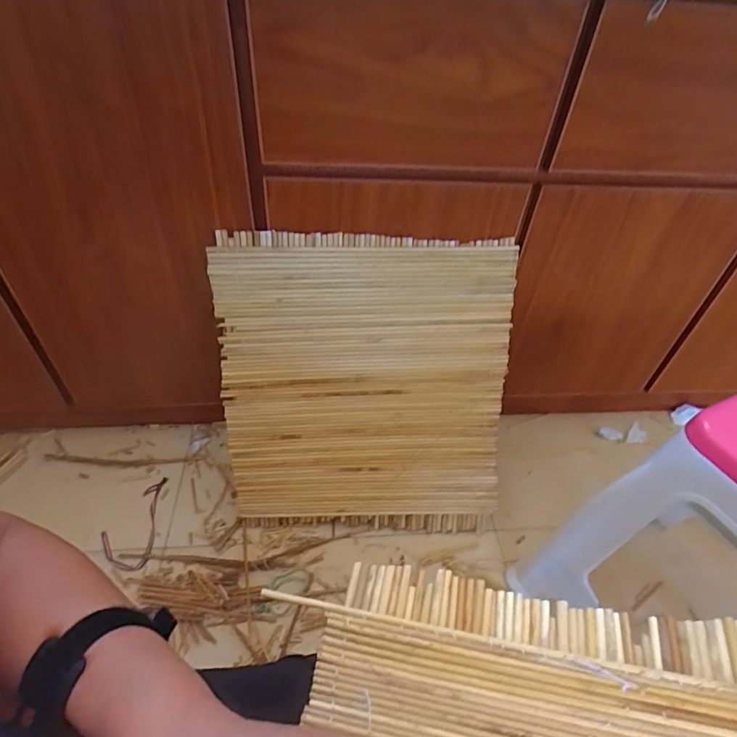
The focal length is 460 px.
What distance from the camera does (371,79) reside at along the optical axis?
542 mm

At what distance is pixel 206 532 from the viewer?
31.73 inches

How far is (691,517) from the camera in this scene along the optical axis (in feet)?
2.824

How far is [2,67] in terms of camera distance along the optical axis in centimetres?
48.0

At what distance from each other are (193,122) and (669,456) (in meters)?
0.664

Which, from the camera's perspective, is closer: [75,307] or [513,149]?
[513,149]

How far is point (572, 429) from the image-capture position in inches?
40.22

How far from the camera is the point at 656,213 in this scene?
0.714 m

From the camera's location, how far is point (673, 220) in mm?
724

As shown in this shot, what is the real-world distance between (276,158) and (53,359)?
52.7 centimetres

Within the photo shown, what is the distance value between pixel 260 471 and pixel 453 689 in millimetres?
535

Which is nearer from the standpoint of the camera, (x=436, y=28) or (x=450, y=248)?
(x=436, y=28)

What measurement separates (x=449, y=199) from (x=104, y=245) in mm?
491

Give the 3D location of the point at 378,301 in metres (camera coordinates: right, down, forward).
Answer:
(0.015, -0.102, 0.708)

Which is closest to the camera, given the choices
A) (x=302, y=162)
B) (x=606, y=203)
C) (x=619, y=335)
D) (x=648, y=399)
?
(x=302, y=162)

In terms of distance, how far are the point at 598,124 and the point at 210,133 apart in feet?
1.628

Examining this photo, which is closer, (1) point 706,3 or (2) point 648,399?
(1) point 706,3

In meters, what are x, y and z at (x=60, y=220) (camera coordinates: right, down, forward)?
(-0.410, -0.196, 0.617)

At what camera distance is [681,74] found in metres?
0.568

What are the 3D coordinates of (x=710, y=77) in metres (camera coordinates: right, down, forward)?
(0.421, -0.358, 0.571)

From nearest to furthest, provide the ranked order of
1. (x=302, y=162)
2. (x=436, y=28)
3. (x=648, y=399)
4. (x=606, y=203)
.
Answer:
(x=436, y=28) < (x=302, y=162) < (x=606, y=203) < (x=648, y=399)

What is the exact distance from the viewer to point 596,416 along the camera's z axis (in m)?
1.050

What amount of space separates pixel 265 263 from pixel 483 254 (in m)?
0.327
